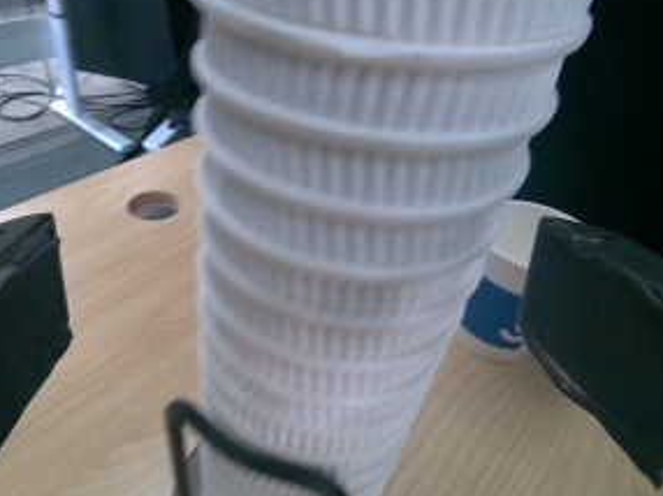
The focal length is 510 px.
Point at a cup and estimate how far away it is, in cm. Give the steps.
Pixel: (487, 334)
Edges: (487, 357), (538, 204)
Size in the image = √((538 − 487)² + (357 − 204)²) = 161 px
Real size ≈ 11.2 cm
Depth = focal length × real size / size in the image = 510 × 11.2 / 161 = 35.5 cm
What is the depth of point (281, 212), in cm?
9.9
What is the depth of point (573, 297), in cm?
8.2
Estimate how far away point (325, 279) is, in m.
0.10
